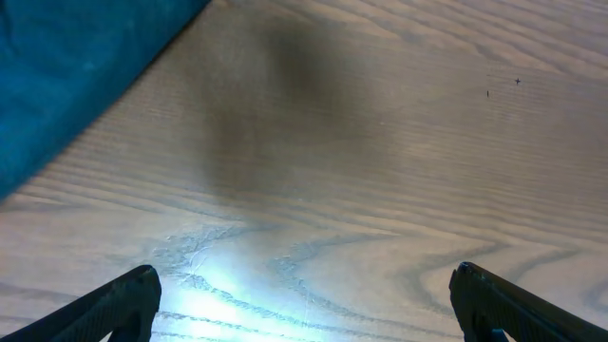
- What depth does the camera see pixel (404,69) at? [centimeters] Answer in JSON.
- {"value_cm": 28.6}
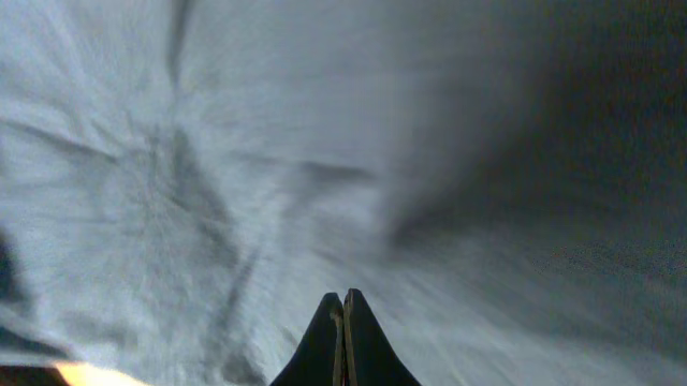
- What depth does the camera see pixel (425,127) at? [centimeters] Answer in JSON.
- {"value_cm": 11.9}
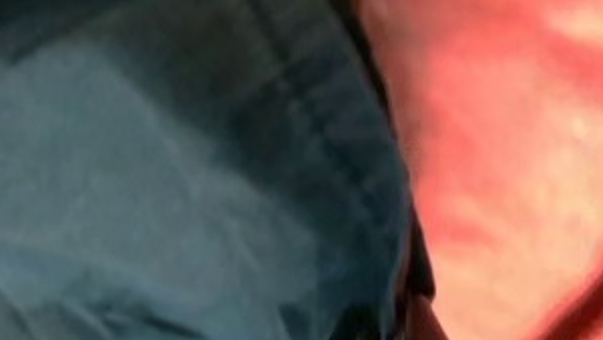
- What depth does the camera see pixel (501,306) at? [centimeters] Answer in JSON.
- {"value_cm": 16.1}
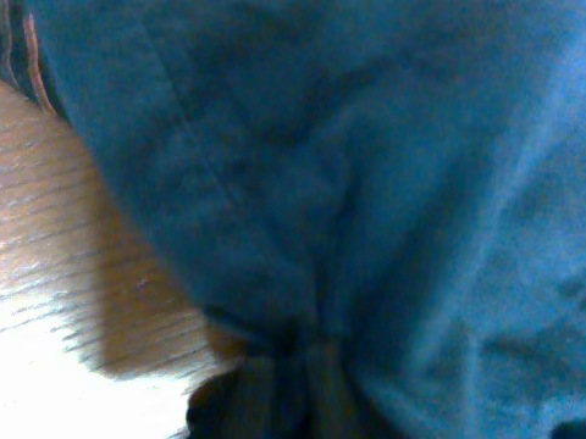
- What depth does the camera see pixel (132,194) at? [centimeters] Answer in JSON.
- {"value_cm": 10.5}
